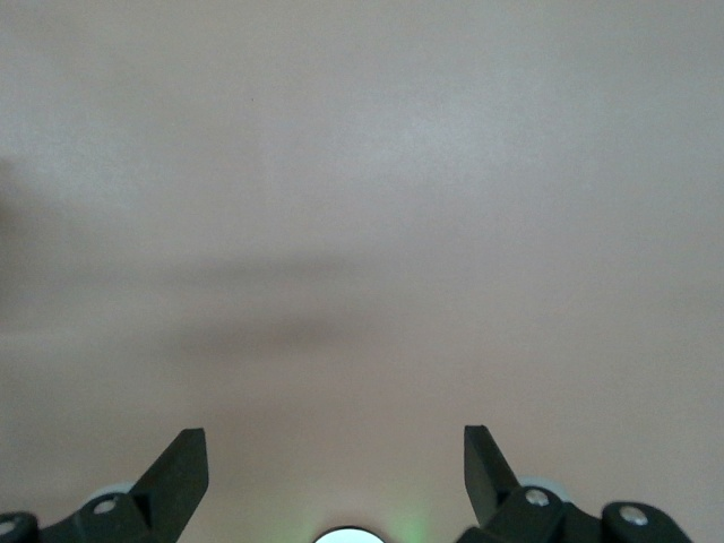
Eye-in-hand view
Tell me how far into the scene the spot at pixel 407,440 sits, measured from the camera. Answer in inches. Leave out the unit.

27.1

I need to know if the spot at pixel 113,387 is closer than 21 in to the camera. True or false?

False

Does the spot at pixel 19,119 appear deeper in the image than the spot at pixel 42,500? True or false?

False

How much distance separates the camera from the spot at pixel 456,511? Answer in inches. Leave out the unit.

28.2

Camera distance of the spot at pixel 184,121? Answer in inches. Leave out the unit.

23.4

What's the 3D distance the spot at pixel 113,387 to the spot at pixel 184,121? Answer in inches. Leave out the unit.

16.5

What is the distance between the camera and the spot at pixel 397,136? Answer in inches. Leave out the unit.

23.5

